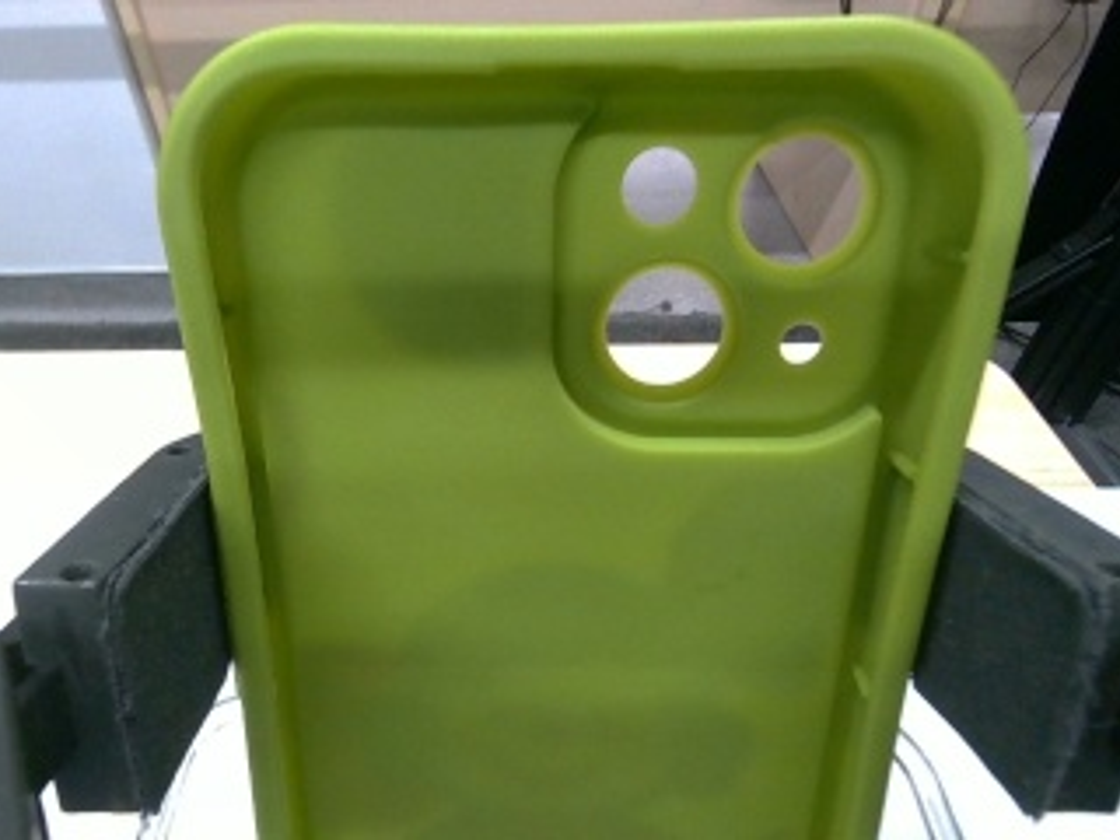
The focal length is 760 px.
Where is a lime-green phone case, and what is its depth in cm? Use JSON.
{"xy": [572, 526], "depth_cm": 8.0}
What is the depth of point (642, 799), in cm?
9.1
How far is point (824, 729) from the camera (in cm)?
8.6
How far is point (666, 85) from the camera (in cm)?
6.7
